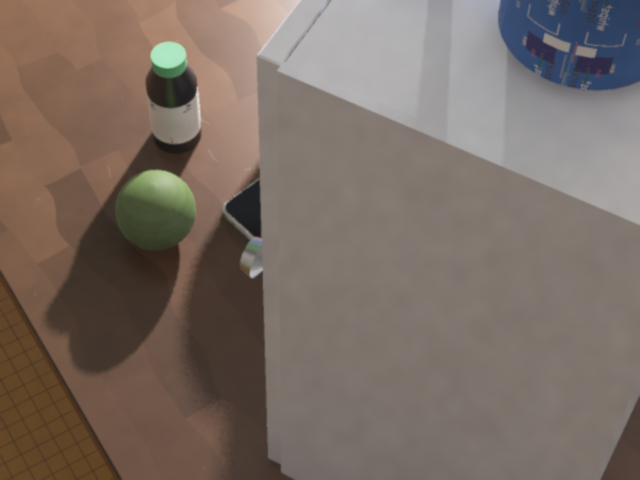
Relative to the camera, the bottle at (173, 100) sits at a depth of 116.7 centimetres.
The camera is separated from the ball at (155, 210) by 111.5 centimetres.
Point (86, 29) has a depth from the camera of 131.5 centimetres.
